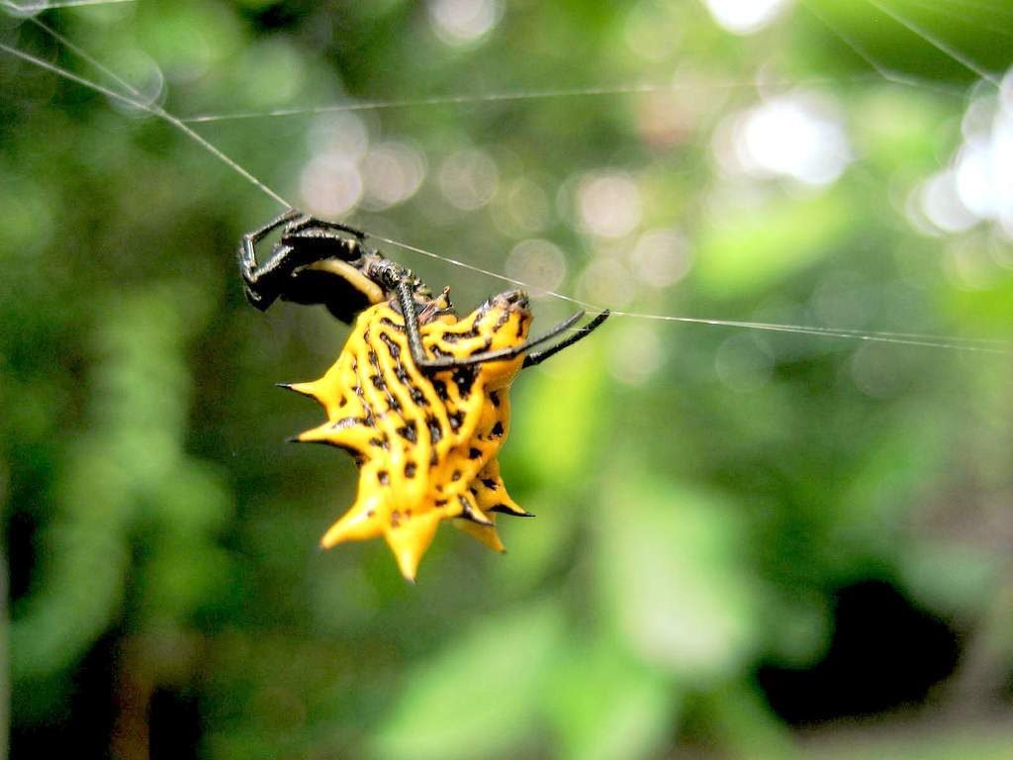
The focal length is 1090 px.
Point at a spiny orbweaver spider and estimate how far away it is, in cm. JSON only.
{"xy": [407, 383], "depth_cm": 3.5}
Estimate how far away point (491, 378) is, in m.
0.04
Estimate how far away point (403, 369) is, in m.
0.04
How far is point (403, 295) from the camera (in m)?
0.04
